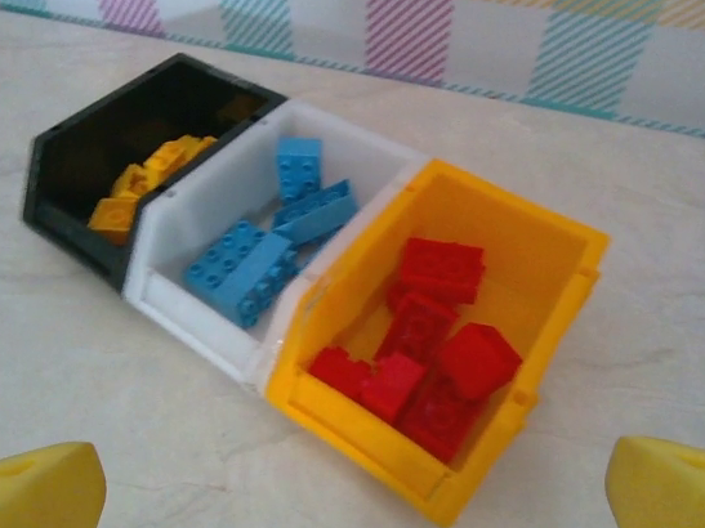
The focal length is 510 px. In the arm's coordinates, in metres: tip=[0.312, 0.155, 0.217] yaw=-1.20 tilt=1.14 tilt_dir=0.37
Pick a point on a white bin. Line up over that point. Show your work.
White bin: pixel (184, 314)
Where the gripper would land: below the picture
Gap right in the picture: about -0.100 m
Gap up in the picture: about 0.145 m
Picture right, in the arm's axes = (cos(yaw), sin(yaw)) = (cos(-1.20), sin(-1.20)) = (0.362, -0.932)
Picture up, in the arm's axes = (-sin(yaw), cos(yaw)) = (0.932, 0.362)
Move = gap right * picture right + gap up * picture up = -0.100 * (0.362, -0.932) + 0.145 * (0.932, 0.362) = (0.099, 0.146) m
Target = tip + move = (0.312, 0.155) + (0.099, 0.146) = (0.411, 0.301) m
Distance to move = sqrt(0.099^2 + 0.146^2) = 0.176 m
Already lined up (within 0.02 m)? 0.176 >= 0.02, so no
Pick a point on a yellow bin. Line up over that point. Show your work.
Yellow bin: pixel (378, 442)
Where the gripper would land: below the picture
Gap right in the picture: about 0.013 m
Gap up in the picture: about 0.065 m
Picture right, in the arm's axes = (cos(yaw), sin(yaw)) = (cos(-1.20), sin(-1.20)) = (0.362, -0.932)
Picture up, in the arm's axes = (-sin(yaw), cos(yaw)) = (0.932, 0.362)
Move = gap right * picture right + gap up * picture up = 0.013 * (0.362, -0.932) + 0.065 * (0.932, 0.362) = (0.065, 0.011) m
Target = tip + move = (0.312, 0.155) + (0.065, 0.011) = (0.377, 0.166) m
Distance to move = sqrt(0.065^2 + 0.011^2) = 0.066 m
Already lined up (within 0.02 m)? 0.066 >= 0.02, so no
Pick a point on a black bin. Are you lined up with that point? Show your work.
Black bin: pixel (68, 242)
Where the gripper would land: below the picture
Gap right in the picture: about -0.198 m
Gap up in the picture: about 0.213 m
Picture right, in the arm's axes = (cos(yaw), sin(yaw)) = (cos(-1.20), sin(-1.20)) = (0.362, -0.932)
Picture up, in the arm's axes = (-sin(yaw), cos(yaw)) = (0.932, 0.362)
Move = gap right * picture right + gap up * picture up = -0.198 * (0.362, -0.932) + 0.213 * (0.932, 0.362) = (0.127, 0.262) m
Target = tip + move = (0.312, 0.155) + (0.127, 0.262) = (0.439, 0.417) m
Distance to move = sqrt(0.127^2 + 0.262^2) = 0.291 m
Lined up (within 0.02 m)? 0.291 >= 0.02, so no
